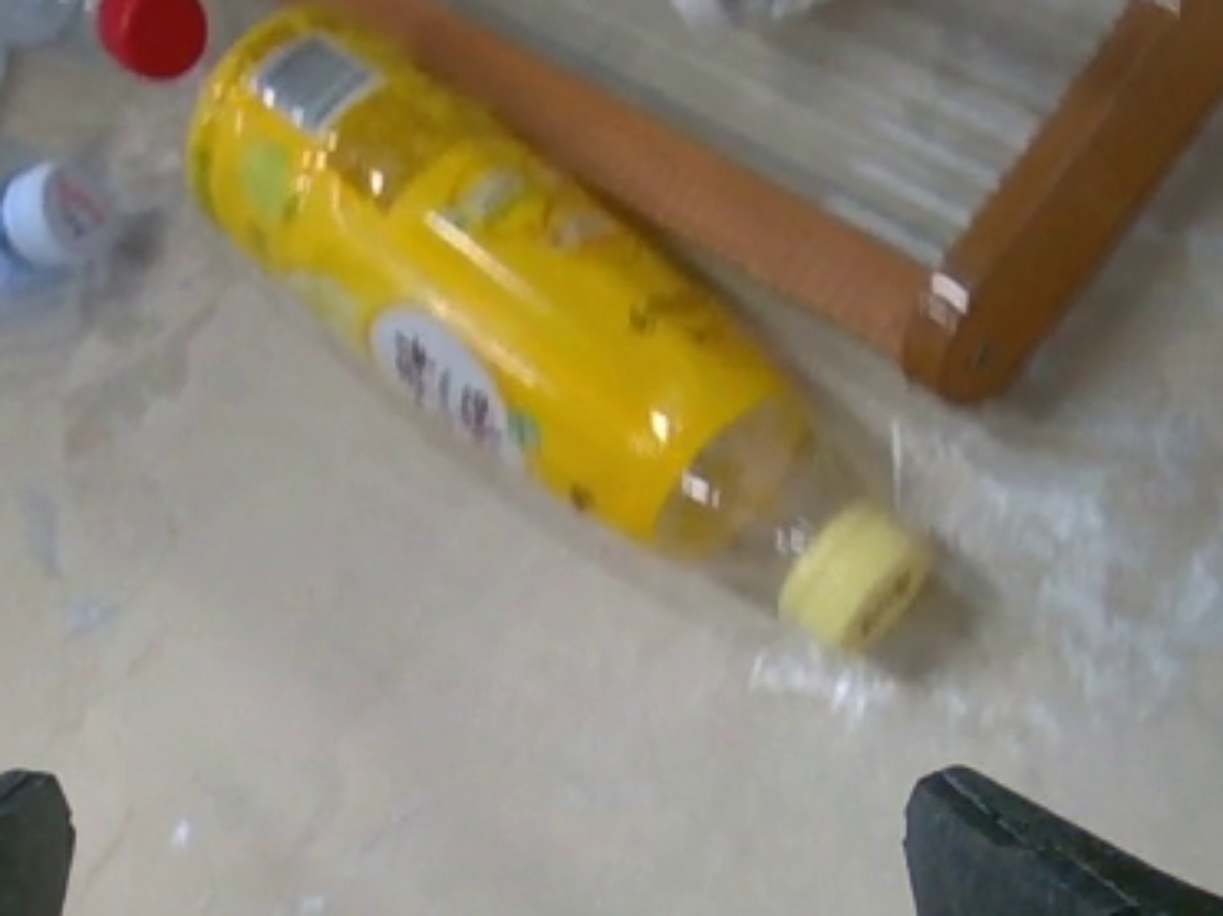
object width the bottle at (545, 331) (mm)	58
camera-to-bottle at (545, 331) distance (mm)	310
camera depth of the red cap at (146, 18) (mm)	434
